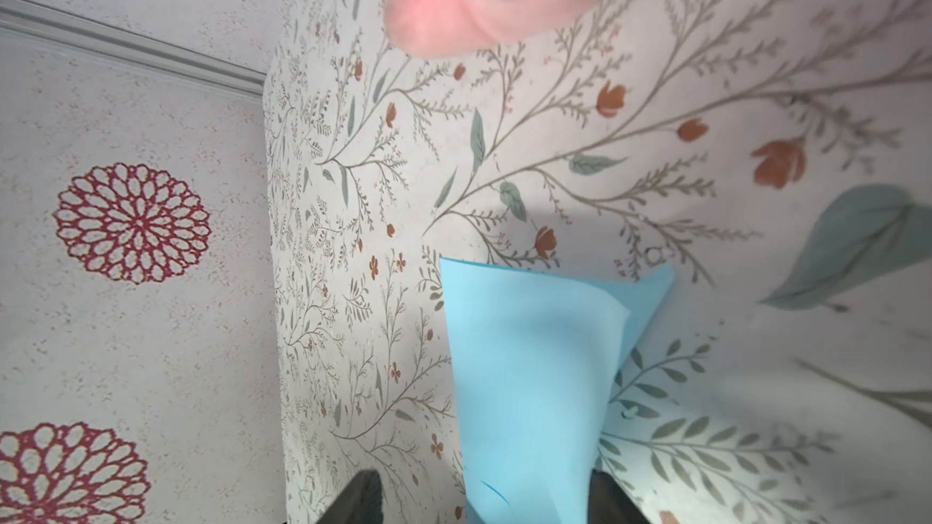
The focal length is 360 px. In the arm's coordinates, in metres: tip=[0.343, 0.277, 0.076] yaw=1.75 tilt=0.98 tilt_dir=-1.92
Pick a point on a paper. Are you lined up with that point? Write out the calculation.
Paper: pixel (527, 513)
Going straight down, the gripper lands at: (600, 435)
Gap right in the image: about -0.036 m
Gap up in the image: about -0.044 m
Image right, in the arm's axes = (cos(yaw), sin(yaw)) = (cos(1.75), sin(1.75)) = (-0.178, 0.984)
Image up, in the arm's axes = (-sin(yaw), cos(yaw)) = (-0.984, -0.178)
Move = gap right * image right + gap up * image up = -0.036 * (-0.178, 0.984) + (-0.044) * (-0.984, -0.178) = (0.050, -0.028) m
New position = tip + move = (0.343, 0.277) + (0.050, -0.028) = (0.393, 0.249) m
Distance to move = sqrt(0.050^2 + (-0.028)^2) = 0.057 m
Lined up (within 0.02 m)? 0.057 >= 0.02, so no
